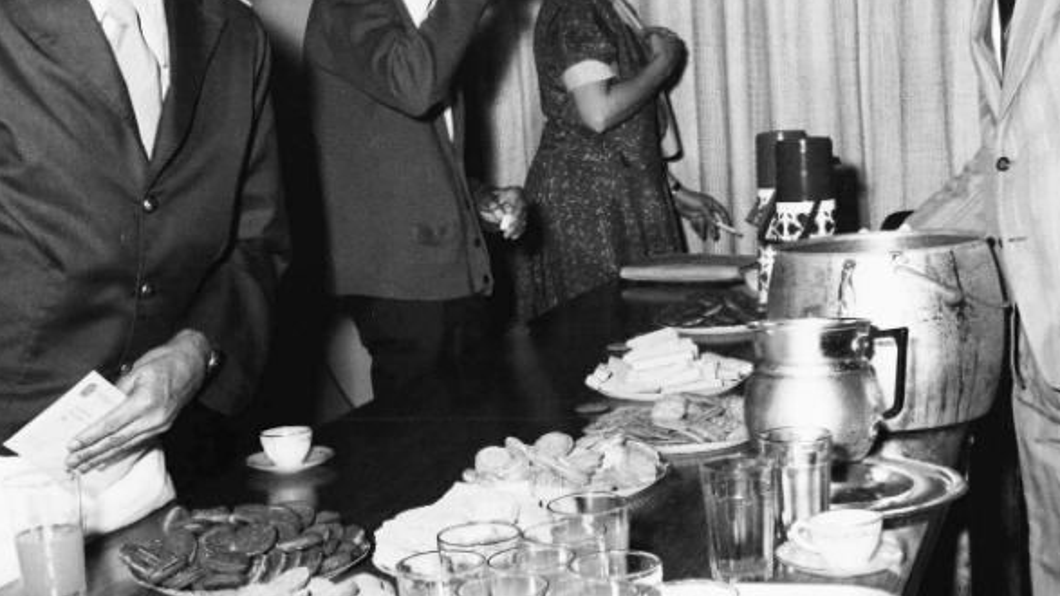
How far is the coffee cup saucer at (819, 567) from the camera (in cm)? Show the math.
Opposite edges: (777, 562), (905, 554)
True size ≈ 13.1 cm
Apparent size = √((905 - 777)² + (562 - 554)²) = 128 px
Focal length ≈ 1470 px
Depth = focal length × true size / apparent size = 1470 × 13.1 / 128 = 150.4 cm
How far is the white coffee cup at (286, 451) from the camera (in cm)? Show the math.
Opposite edges: (260, 445), (312, 445)
True size ≈ 7.3 cm
Apparent size = 312 - 260 = 52 px
Depth = focal length × true size / apparent size = 1470 × 7.3 / 52 = 206.4 cm
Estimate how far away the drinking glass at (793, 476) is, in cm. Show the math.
Opposite edges: (782, 427), (782, 538)
True size ≈ 11.9 cm
Apparent size = 538 - 427 = 111 px
Depth = focal length × true size / apparent size = 1470 × 11.9 / 111 = 157.6 cm
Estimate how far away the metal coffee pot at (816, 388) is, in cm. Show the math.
Opposite edges: (744, 388), (906, 388)
True size ≈ 19.3 cm
Apparent size = 906 - 744 = 162 px
Depth = focal length × true size / apparent size = 1470 × 19.3 / 162 = 175.1 cm
